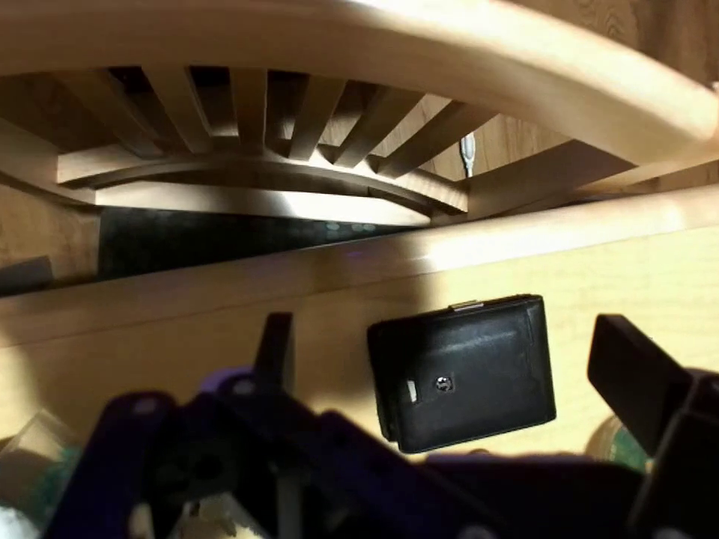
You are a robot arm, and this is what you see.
The z-distance from the camera to the spot at pixel (508, 41) is 23.7 cm.
Given the spot at pixel (454, 295) and the spot at pixel (704, 379), the farther one from the lens is the spot at pixel (454, 295).
Comparing how far the spot at pixel (56, 252) and the spot at pixel (207, 355) are from the camera, the farther is the spot at pixel (56, 252).
Looking through the camera, the spot at pixel (451, 255) is about 35.9 cm away.
Along the camera's viewing axis, the spot at pixel (368, 505) is 7.8 cm out.
